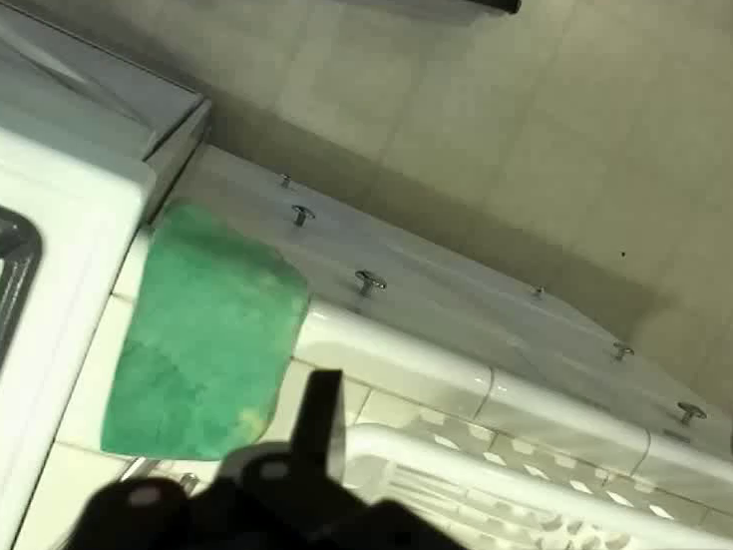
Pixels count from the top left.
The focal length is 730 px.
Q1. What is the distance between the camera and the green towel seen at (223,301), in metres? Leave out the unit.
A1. 0.49

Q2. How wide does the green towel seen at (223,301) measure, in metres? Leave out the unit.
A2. 0.11

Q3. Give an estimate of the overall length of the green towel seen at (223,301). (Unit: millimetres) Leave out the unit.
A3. 162

